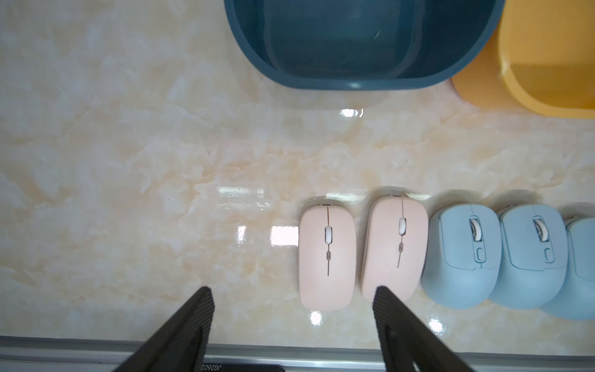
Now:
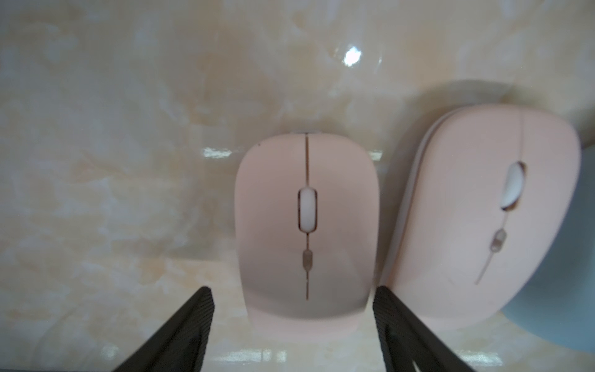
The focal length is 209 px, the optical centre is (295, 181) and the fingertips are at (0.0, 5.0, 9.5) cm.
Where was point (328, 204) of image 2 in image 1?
[337, 233]
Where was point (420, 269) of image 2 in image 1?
[374, 261]
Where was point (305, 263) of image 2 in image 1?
[327, 257]
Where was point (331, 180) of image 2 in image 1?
[337, 223]
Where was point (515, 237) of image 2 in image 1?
[407, 245]
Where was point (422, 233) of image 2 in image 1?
[373, 245]
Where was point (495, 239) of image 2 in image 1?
[400, 246]
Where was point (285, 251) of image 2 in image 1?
[319, 253]
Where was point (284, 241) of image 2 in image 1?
[319, 248]
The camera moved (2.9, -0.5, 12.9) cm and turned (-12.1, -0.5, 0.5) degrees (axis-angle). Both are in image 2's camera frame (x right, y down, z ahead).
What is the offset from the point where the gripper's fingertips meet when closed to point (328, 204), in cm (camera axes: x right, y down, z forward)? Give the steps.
In image 1: (337, 233)
Lens distortion: small, but non-square pixels can throw off triangulation
Depth by eye ≈ 7.7 cm
Right of the camera = (x − centre x) × depth / focal length = (328 − 295) × 7.7 / 209 = 1.2 cm
Down from the camera = (y − centre y) × depth / focal length = (204 − 181) × 7.7 / 209 = 0.8 cm
From the fingertips = (right, down, depth) − fingertips = (1.2, 0.8, 7.7) − (0.0, 5.0, 9.5) = (1.2, -4.2, -1.8) cm
Would the fingertips close on that exact spot? no
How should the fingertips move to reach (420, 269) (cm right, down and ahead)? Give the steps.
In image 1: (374, 261)
Lens distortion: small, but non-square pixels can throw off triangulation
Depth by eye ≈ 8.5 cm
Right of the camera ≈ 5.1 cm
Down from the camera ≈ 3.3 cm
From the fingertips = (right, down, depth) − fingertips = (5.1, 3.3, 8.5) − (0.0, 5.0, 9.5) = (5.1, -1.7, -1.0) cm
Would the fingertips close on that exact spot? no
